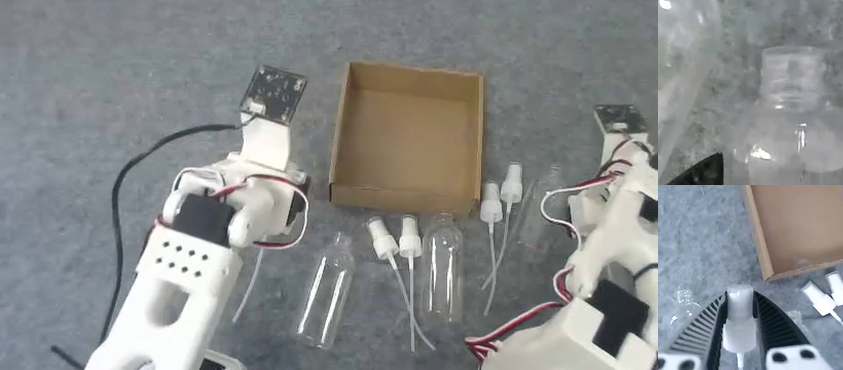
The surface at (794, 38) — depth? 5.2 inches
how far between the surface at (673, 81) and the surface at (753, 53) 1.2 inches
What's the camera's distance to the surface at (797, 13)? 5.2 inches
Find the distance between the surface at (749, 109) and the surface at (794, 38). 1.2 inches
